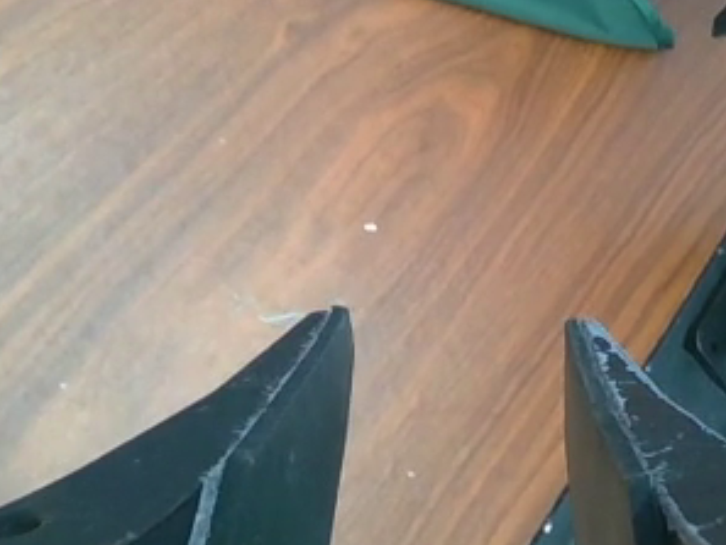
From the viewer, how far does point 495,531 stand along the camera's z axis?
452 millimetres

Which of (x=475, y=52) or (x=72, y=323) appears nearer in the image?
(x=72, y=323)

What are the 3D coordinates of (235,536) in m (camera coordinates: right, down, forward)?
(-0.010, 0.022, 0.085)

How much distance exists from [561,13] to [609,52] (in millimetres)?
46

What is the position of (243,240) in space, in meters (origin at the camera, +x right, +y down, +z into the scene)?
(-0.049, -0.014, 0.416)

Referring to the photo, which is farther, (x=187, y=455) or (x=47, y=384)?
(x=47, y=384)

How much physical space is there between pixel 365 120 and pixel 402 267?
7.2cm

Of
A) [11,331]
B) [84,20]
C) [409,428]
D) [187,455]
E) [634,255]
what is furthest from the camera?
[634,255]

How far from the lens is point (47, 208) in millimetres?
380

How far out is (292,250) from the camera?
42.6 centimetres

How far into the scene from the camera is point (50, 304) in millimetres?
376

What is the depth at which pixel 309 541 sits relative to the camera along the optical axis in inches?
4.64

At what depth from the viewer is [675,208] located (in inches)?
21.54

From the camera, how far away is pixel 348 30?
45.7 cm

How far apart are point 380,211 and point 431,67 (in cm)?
8.4

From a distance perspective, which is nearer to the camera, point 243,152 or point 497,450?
point 243,152

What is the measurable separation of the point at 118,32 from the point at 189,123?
4.6 cm

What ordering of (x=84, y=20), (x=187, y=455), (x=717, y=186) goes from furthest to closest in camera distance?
(x=717, y=186), (x=84, y=20), (x=187, y=455)

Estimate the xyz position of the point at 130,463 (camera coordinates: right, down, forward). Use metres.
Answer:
(-0.021, 0.017, 0.092)

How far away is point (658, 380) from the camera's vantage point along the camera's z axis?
20.24 inches

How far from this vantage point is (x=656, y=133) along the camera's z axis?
0.550 metres

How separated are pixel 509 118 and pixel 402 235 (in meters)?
0.097

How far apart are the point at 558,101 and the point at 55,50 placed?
26.1cm
